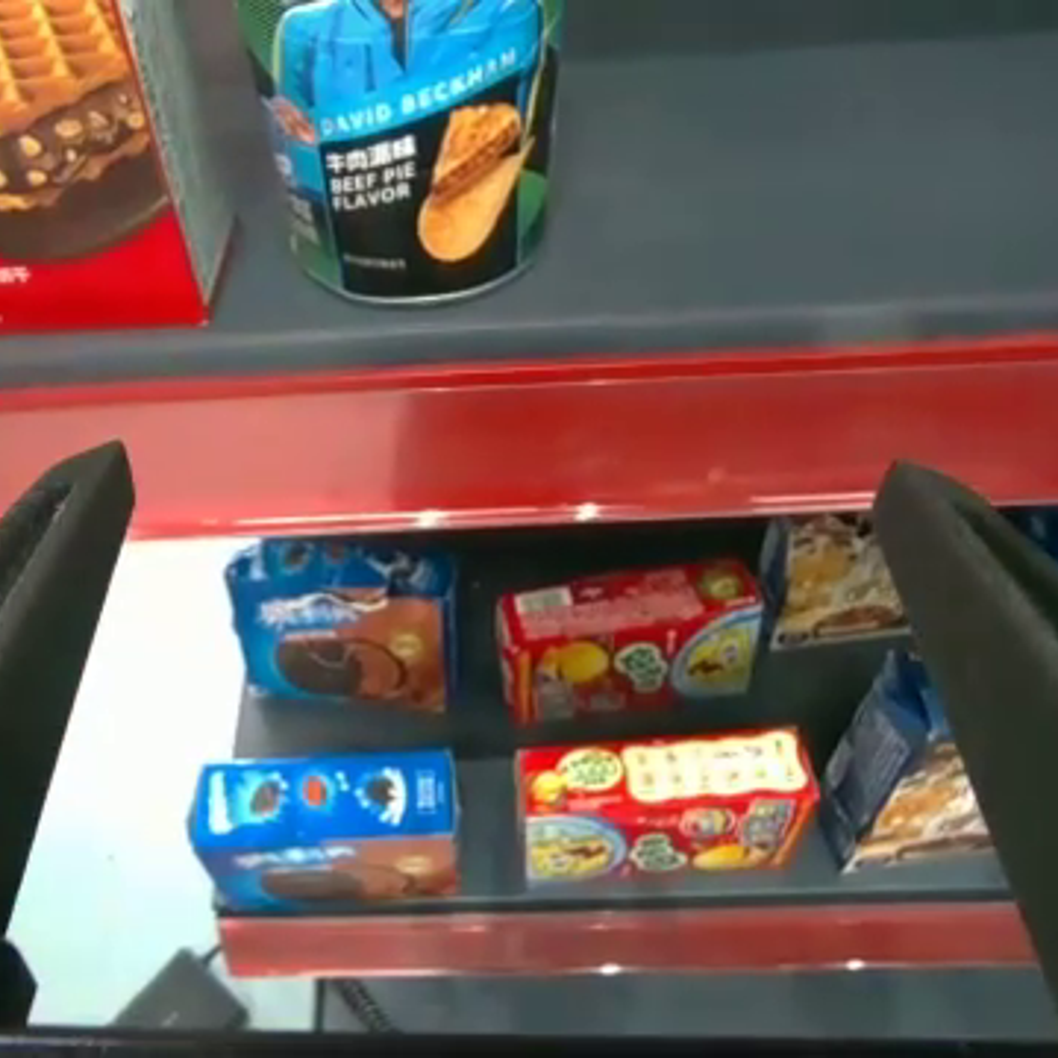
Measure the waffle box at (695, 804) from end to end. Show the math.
Physical size ≈ 14.5 cm
Opposite edges: (520, 818), (819, 795)
Size in pixels = √((819 - 520)² + (818 - 795)²) = 300 px
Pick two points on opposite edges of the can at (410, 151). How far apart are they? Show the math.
Physical size ≈ 6.0 cm
Opposite edges: (274, 151), (551, 151)
Size in pixels = 551 - 274 = 277 px
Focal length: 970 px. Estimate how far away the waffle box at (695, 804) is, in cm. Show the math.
Distance = focal length × physical size / size in pixels = 970 × 14.5 / 300 = 46.9 cm
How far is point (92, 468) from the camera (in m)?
0.116
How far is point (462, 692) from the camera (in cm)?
59.2
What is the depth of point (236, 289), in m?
0.235
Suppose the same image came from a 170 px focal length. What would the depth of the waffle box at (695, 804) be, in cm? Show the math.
Distance = focal length × physical size / size in pixels = 170 × 14.5 / 300 = 8.2 cm
